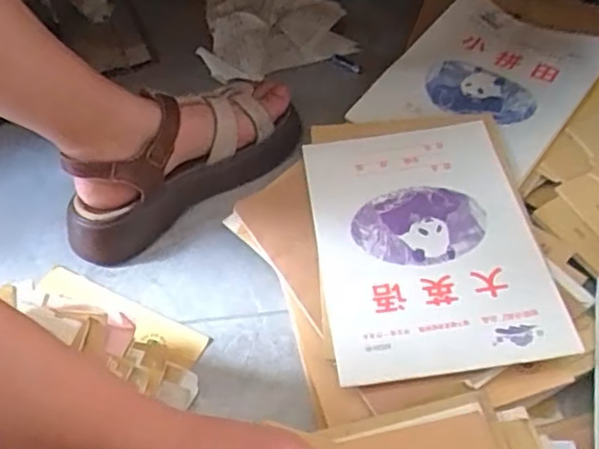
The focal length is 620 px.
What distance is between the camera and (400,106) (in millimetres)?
684

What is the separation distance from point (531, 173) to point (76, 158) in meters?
0.43

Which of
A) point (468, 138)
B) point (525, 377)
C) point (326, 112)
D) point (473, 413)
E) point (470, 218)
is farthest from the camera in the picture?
point (326, 112)

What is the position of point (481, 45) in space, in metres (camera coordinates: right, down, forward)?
(0.214, -0.210, 0.727)

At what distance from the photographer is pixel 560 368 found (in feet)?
1.55

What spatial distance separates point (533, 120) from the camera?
650 millimetres

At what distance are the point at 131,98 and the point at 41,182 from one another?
0.723ft

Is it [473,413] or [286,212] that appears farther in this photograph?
[286,212]

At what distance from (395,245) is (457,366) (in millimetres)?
121

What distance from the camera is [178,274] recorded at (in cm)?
60.1

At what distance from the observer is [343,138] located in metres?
0.64

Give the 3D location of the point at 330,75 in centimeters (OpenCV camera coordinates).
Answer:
(3.9, -18.8, 78.2)

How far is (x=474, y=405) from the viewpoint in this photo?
43.0cm

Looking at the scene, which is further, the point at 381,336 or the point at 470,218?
the point at 470,218

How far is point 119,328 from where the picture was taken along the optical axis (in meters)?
0.47

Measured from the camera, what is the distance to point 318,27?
81.6cm

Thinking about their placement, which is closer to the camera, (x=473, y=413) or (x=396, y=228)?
(x=473, y=413)

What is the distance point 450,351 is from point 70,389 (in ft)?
0.96

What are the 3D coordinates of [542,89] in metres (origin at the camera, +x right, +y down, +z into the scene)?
(0.265, -0.147, 0.680)

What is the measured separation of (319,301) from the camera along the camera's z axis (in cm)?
53.1

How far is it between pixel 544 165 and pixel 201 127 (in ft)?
1.12

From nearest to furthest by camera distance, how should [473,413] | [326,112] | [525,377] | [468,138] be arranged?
[473,413] < [525,377] < [468,138] < [326,112]

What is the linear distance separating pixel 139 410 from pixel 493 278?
32.1 centimetres
